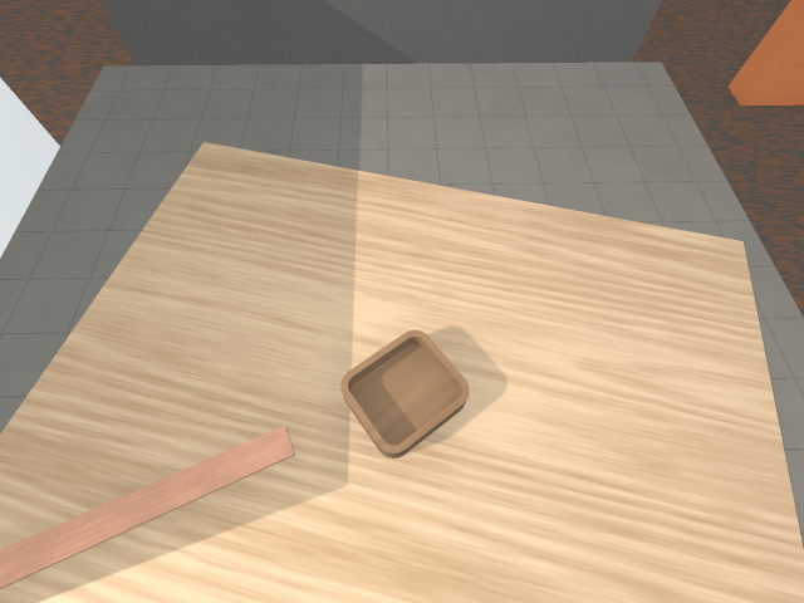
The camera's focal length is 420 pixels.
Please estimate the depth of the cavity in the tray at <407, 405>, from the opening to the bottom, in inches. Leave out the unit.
0.6

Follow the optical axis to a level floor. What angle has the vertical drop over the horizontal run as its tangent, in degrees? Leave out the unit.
61

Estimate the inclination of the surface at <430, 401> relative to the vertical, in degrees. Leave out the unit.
90

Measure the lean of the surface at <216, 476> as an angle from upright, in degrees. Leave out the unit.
90

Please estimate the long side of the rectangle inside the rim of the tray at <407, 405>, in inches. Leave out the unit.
2.6

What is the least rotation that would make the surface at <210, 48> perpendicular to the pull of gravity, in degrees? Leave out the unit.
90

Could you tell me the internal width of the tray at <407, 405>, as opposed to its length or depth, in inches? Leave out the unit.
2.3

